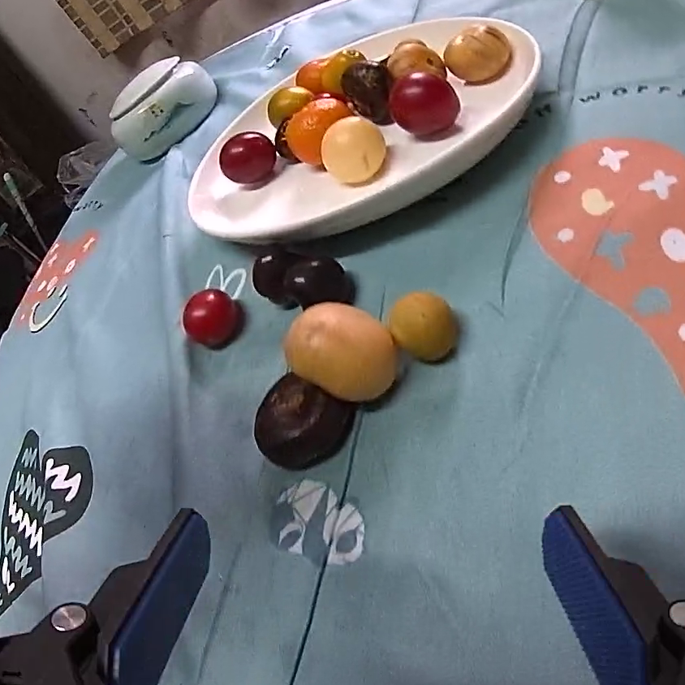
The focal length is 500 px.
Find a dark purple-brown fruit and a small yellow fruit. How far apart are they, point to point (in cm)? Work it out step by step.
Dark purple-brown fruit: at (302, 425), depth ≈ 19.3 cm
Small yellow fruit: at (424, 326), depth ≈ 18.9 cm
Difference across the image ≈ 6.1 cm
Depth difference = 19.3 − 18.9 = 0.4 cm
Distance = √(difference across the image² + depth difference²) = √(6.1² + 0.4²) = 6.1 cm
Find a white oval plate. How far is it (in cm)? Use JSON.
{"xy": [302, 202], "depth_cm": 29.2}
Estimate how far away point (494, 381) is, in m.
0.186
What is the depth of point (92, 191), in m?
0.542
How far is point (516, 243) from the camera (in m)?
0.209
